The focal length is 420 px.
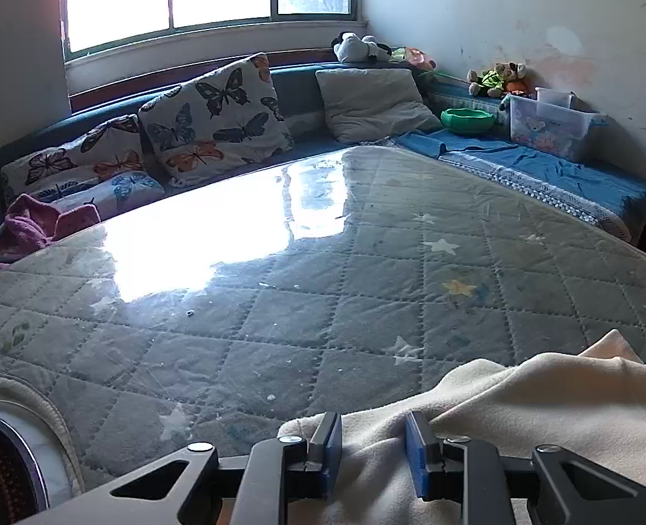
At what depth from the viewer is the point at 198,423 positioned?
19.6 centimetres

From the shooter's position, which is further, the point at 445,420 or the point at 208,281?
the point at 208,281

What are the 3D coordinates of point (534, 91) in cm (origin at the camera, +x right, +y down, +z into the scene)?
(110.8, -98.4, 192.1)

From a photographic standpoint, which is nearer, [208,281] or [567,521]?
[567,521]

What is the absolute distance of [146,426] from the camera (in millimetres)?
195

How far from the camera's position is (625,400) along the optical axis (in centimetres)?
15.6

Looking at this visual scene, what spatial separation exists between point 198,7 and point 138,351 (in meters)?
2.810

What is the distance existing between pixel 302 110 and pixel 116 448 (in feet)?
6.713

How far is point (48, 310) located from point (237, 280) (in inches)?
6.92

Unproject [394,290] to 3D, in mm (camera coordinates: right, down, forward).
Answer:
(50, 19, 287)

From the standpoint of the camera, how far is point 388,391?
8.15 inches

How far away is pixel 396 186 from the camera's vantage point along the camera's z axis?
0.463 m

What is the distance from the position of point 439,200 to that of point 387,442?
32.3 centimetres

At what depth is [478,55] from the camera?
7.121 feet

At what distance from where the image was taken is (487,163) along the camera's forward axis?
5.188ft

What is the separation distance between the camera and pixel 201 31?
2.268 m

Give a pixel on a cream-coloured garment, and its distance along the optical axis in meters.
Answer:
[548, 409], 0.159 meters

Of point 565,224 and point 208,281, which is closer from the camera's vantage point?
point 208,281
